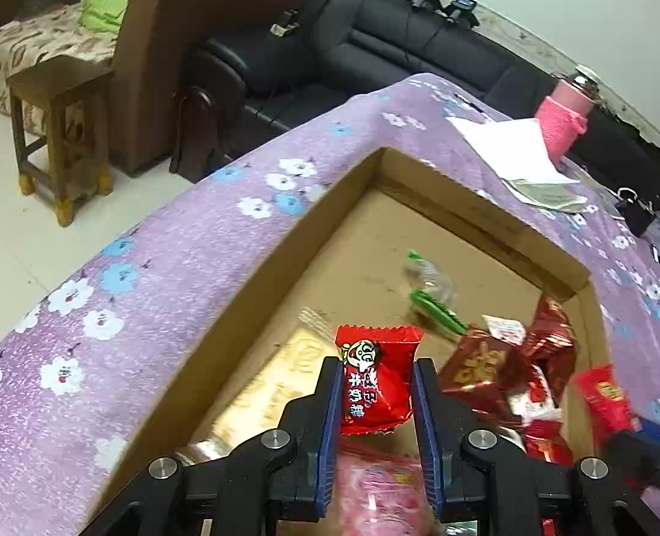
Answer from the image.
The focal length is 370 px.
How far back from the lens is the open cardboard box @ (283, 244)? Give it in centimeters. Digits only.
16.6
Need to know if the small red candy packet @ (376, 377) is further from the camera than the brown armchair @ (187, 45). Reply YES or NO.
NO
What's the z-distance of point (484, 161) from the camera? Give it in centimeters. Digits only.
41.9
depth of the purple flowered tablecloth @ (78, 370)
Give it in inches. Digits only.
4.8
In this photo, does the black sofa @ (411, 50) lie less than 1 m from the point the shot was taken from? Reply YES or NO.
NO
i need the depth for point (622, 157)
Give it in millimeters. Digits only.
1189
